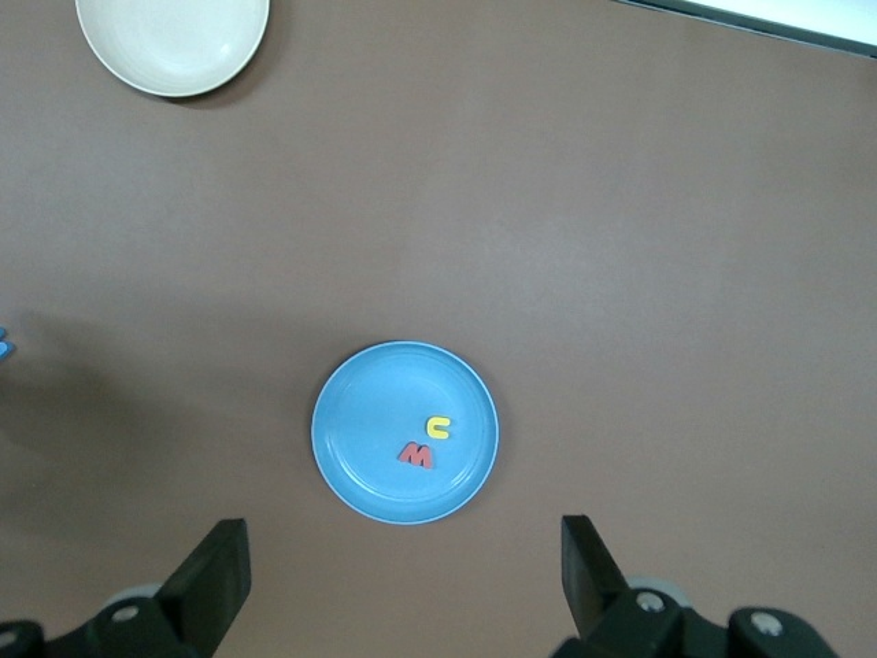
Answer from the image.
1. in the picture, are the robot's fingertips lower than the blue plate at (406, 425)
Yes.
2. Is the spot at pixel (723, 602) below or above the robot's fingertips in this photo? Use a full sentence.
The spot at pixel (723, 602) appears below the robot's fingertips in the photo.
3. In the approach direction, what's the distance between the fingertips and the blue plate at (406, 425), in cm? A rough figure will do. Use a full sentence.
Looking down the gripper's axis, the fingertips are behind the blue plate at (406, 425) by 41 cm.
